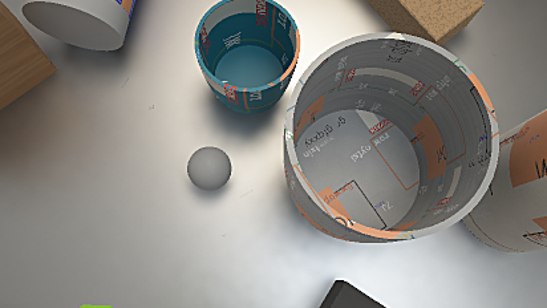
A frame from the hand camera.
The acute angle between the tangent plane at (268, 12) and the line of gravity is 3°.
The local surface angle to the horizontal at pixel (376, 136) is 0°.
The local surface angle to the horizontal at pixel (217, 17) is 87°.
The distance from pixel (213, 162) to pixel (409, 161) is 11.7 centimeters.
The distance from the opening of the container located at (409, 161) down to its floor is 8.7 centimeters.
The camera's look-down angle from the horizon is 76°.
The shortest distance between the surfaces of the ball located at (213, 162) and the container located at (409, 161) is 3.1 centimeters.
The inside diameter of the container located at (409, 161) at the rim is 8.6 centimeters.
